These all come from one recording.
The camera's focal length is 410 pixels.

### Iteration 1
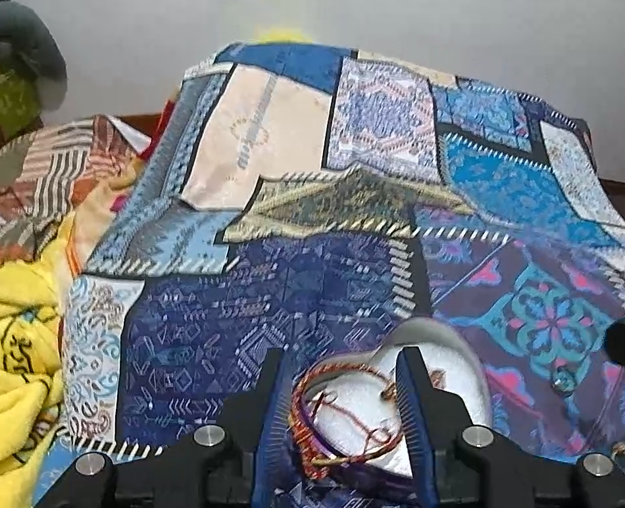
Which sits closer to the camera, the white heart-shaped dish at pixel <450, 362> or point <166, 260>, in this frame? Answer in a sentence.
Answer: Depth-wise, of the white heart-shaped dish at pixel <450, 362> and point <166, 260>, the nearer is the white heart-shaped dish at pixel <450, 362>.
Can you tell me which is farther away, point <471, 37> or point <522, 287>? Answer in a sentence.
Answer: Between point <471, 37> and point <522, 287>, the more distant from the lens is point <471, 37>.
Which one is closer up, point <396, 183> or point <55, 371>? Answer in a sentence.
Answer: Measured from the camera, the closer of point <396, 183> and point <55, 371> is point <55, 371>.

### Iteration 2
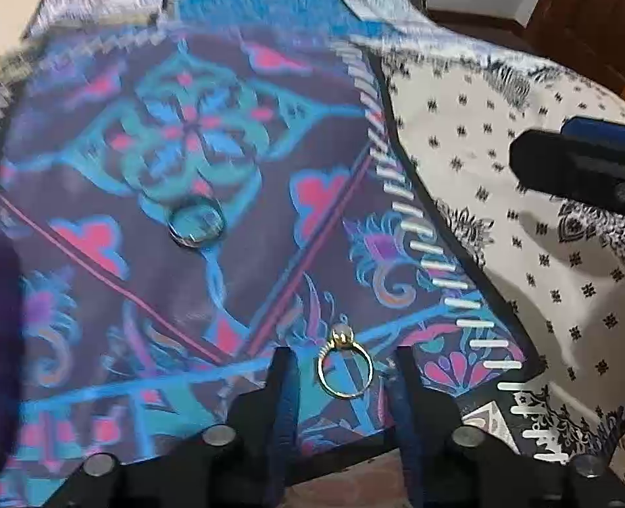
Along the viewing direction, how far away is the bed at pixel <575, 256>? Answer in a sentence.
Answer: From the look of it, the bed at pixel <575, 256> is 0.165 metres from the camera.
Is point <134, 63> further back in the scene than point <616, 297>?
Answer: Yep.
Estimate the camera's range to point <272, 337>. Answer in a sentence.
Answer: From where the picture was taken, point <272, 337> is about 0.132 metres away.
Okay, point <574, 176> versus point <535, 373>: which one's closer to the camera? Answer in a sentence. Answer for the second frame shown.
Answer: Between point <535, 373> and point <574, 176>, the nearer to the camera turns out to be point <574, 176>.
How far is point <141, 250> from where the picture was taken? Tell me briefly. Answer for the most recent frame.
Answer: Point <141, 250> appears at a camera distance of 0.137 metres.
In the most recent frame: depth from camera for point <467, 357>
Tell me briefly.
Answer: The range from the camera to point <467, 357> is 0.136 metres.
